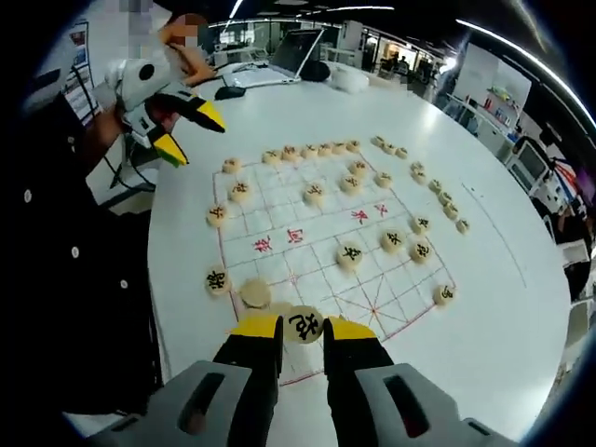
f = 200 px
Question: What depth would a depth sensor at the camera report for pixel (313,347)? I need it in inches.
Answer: ~5.9 inches

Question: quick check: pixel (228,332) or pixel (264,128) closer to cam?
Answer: Pixel (228,332)

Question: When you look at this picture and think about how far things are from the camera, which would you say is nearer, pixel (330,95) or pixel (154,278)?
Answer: Pixel (154,278)

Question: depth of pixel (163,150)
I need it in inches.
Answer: ~6.3 inches

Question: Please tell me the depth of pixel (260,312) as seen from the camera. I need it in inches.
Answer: ~6.2 inches

